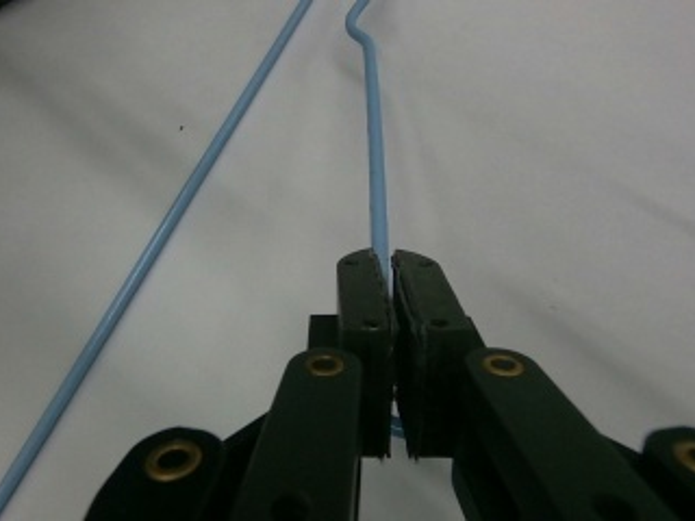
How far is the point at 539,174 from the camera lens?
0.164 metres

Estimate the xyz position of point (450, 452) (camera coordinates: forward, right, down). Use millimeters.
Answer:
(76, 17, 31)

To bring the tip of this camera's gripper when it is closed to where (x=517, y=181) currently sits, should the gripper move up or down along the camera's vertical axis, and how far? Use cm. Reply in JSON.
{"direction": "up", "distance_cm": 3.4}

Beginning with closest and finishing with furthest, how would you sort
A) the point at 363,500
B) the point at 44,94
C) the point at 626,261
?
1. the point at 363,500
2. the point at 626,261
3. the point at 44,94

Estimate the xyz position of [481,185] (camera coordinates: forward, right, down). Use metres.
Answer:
(0.164, 0.046, -0.026)

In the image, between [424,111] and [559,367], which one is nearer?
[559,367]

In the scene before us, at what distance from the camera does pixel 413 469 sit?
0.128 meters

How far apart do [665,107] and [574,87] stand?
3.2 cm

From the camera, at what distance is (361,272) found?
0.093 m

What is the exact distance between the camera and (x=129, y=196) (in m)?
0.176

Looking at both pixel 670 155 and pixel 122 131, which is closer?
pixel 670 155

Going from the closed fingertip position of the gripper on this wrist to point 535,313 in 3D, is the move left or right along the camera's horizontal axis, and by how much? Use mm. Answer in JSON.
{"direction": "right", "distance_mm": 49}

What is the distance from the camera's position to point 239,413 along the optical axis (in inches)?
5.43

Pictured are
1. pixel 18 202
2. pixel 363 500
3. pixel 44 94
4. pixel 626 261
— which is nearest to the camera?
pixel 363 500

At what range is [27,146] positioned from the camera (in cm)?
19.1

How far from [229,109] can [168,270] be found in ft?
0.236

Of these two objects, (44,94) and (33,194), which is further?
(44,94)

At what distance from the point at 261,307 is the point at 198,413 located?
0.037m

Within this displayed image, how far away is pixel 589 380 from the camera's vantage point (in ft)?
0.438

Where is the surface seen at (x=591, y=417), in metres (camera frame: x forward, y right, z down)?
(0.129, 0.067, 0.043)

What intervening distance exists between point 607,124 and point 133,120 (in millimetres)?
183

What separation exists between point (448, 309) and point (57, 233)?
0.508ft

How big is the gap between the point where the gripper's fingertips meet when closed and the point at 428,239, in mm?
50

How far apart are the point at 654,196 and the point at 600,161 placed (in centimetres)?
2.1

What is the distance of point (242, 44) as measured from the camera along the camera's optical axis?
0.205 meters

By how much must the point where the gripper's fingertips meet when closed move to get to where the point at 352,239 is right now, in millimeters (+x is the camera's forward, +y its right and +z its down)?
(47, -6, -13)

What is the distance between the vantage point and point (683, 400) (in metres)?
0.129
